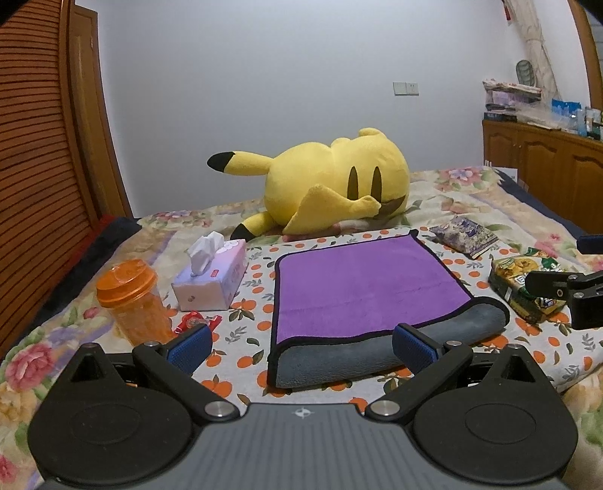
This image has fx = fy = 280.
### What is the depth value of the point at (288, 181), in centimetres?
64.7 cm

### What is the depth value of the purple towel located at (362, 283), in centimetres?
44.3 cm

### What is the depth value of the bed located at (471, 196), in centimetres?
80.4 cm

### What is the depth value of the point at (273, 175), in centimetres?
66.9 cm

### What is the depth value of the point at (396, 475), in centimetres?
3.8 cm

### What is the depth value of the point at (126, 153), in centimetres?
155.3 cm

